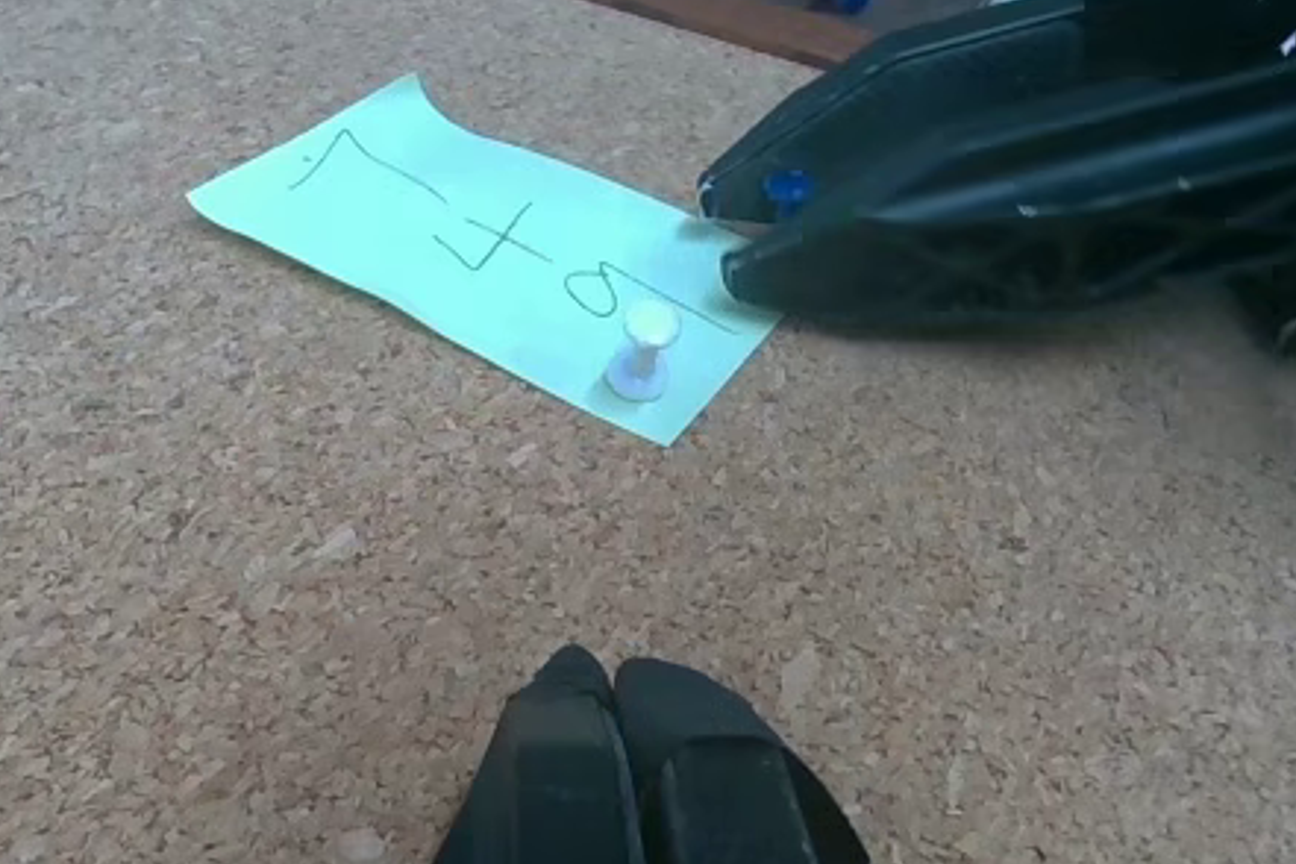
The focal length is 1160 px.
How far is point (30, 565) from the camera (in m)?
0.12
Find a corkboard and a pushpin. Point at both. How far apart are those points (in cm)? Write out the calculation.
Corkboard: at (45, 674), depth ≈ 10.7 cm
Pushpin: at (633, 374), depth ≈ 14.2 cm
Offset across the image ≈ 6.7 cm
Depth offset = 14.2 - 10.7 = 3.5 cm
Total distance = √(offset across the image² + depth offset²) = √(6.7² + 3.5²) = 7.6 cm
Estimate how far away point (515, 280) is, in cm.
15.7
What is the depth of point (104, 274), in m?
0.15
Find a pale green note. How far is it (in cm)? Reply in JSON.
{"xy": [515, 254], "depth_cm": 16.2}
